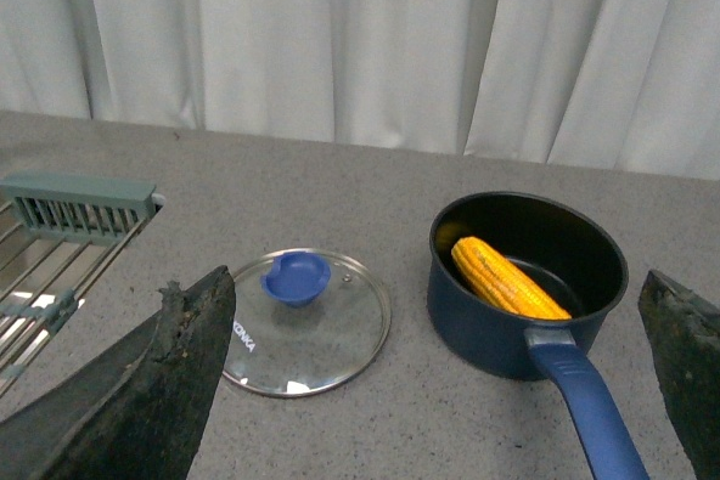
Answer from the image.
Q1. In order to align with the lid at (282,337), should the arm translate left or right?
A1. Left, no doubt.

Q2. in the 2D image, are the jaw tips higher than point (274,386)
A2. Yes.

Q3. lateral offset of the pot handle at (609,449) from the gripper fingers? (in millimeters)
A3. Approximately 107 mm right.

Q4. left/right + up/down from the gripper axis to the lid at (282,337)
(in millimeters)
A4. You'd move 103 mm left and 255 mm down.

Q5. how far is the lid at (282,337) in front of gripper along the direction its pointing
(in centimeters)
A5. 23 cm from the fingertips.

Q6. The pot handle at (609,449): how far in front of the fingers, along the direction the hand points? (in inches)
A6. Around 3 in to go.

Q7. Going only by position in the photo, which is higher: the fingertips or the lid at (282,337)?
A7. In the photo, the fingertips appear higher than the lid at (282,337).

